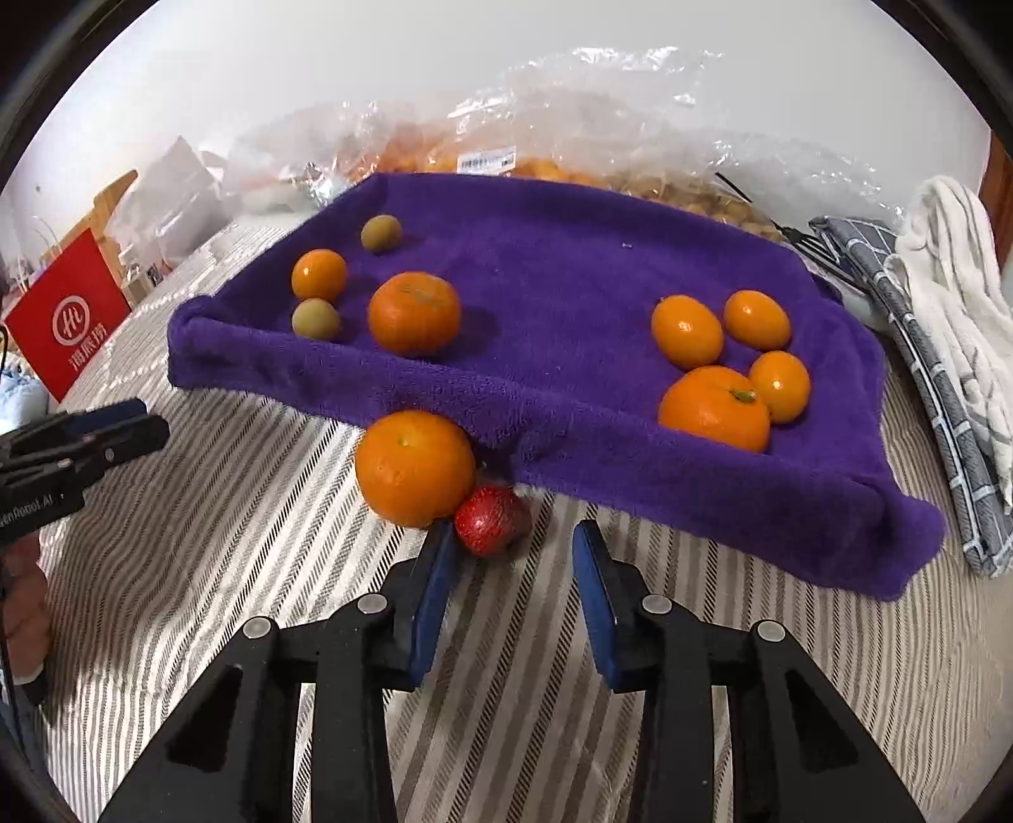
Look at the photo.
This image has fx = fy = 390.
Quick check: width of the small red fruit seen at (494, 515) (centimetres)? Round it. 2 cm.
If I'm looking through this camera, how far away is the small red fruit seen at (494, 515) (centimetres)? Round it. 11 cm.
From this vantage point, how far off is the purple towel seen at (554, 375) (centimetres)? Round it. 16 cm.
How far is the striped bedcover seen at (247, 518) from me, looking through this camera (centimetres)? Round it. 13 cm.
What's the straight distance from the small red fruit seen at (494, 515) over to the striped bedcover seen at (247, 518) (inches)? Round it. 4 in.
